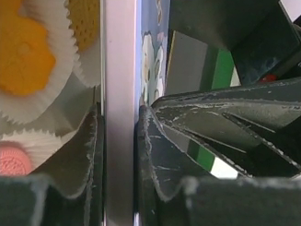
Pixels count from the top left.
Prompt: Should the hand be moved left or right to match up with the pink cookie at (13, 161)?
Response: left

Prompt: Which side would I find the round orange cookie at (84, 8) on relative to my fingers, left or right?
Response: left

Prompt: In the direction the gripper is pointing, how far off is the round orange cookie at (84, 8)?
Response: approx. 8.2 cm

Prompt: In the approach direction, what's the distance between the fingertips and the flower-shaped orange cookie at (23, 54)?
Response: approx. 3.6 cm

Prompt: What lateral offset separates the flower-shaped orange cookie at (23, 54) from the gripper's fingertips?
Response: left: 4.8 cm

Prompt: So how far away from us is the pink cookie at (13, 161) in this picture?
Response: approx. 20.2 cm

